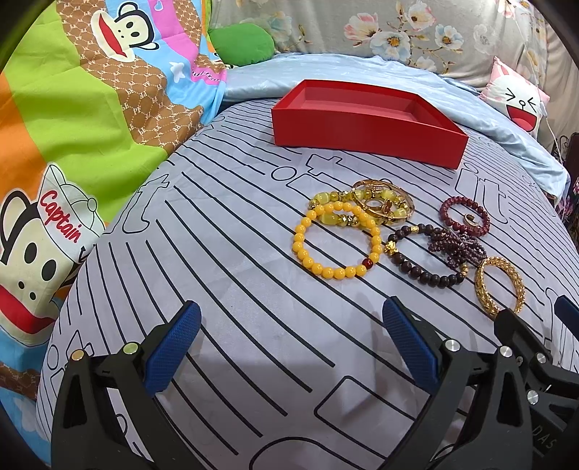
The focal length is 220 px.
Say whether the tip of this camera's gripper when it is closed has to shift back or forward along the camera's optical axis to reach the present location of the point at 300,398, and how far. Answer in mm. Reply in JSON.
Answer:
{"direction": "back", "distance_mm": 39}

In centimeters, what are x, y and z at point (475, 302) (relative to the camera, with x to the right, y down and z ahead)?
(13.6, 4.9, 11.4)

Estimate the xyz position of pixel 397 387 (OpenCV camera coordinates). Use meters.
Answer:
(0.058, 0.083, 0.089)

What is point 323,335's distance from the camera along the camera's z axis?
0.12m

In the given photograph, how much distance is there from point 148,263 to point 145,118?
28.6cm

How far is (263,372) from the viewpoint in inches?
4.05

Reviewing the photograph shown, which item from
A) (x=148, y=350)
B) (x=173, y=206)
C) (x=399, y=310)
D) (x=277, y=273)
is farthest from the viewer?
(x=173, y=206)

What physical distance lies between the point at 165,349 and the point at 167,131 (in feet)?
1.15

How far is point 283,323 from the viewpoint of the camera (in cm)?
12.2

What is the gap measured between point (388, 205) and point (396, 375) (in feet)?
0.43

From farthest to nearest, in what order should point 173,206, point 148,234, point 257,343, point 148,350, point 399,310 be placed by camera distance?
1. point 173,206
2. point 148,234
3. point 257,343
4. point 399,310
5. point 148,350

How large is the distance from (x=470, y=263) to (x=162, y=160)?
38.8 centimetres

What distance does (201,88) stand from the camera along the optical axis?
40.2 cm

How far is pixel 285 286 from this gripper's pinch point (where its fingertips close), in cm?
0.8

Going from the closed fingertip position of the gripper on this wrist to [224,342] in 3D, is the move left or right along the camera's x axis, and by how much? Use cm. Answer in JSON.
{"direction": "left", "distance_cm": 3.7}

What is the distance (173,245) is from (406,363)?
0.18 metres

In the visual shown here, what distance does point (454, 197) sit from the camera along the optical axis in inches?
7.05

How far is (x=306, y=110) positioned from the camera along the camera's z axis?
21.5cm

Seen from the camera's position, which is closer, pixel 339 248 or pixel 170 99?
pixel 339 248

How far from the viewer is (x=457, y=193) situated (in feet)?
0.63

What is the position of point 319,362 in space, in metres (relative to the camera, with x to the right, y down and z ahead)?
(0.016, 0.068, 0.105)

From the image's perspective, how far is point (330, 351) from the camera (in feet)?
0.36

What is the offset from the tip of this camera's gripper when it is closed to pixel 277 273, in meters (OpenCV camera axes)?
(-0.008, -0.010, 0.015)

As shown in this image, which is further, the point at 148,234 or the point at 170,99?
the point at 170,99

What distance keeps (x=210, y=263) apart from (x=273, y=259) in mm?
46

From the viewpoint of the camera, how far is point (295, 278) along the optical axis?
142mm

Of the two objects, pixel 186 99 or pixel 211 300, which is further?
pixel 186 99
